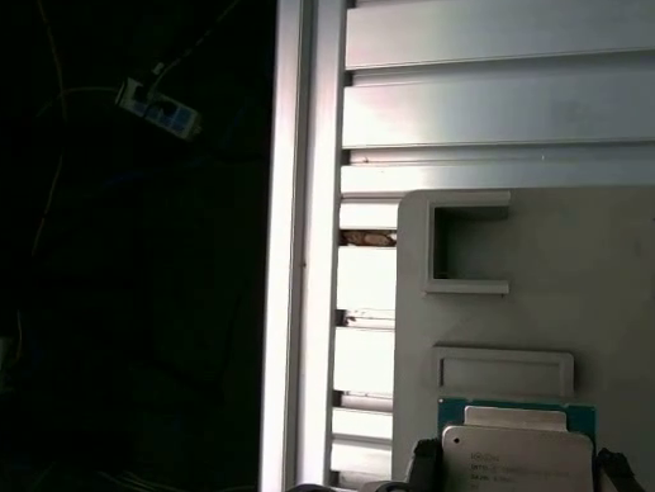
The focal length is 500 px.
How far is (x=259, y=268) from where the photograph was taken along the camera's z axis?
1.088 meters

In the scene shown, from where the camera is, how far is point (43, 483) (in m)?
1.198

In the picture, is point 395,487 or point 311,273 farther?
point 311,273

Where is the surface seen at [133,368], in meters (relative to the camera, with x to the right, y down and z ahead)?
(-0.450, 0.284, 1.153)

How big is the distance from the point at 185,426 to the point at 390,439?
3.268 ft

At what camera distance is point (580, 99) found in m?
0.217

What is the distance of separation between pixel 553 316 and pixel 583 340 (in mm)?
15

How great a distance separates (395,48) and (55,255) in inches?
48.35

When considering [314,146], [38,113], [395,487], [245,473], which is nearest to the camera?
[395,487]

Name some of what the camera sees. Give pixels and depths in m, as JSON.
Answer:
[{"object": "grey plastic tray", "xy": [640, 344], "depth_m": 0.199}]

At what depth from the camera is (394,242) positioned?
0.772ft

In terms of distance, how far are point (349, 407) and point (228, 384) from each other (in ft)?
2.976

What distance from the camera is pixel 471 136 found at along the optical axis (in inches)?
9.02

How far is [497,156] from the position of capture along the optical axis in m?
0.226

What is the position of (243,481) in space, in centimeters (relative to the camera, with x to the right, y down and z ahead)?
(-18.1, 50.9, 105.7)

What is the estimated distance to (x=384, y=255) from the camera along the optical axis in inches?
9.30

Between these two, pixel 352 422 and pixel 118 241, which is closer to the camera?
pixel 352 422

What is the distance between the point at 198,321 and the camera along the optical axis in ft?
3.663
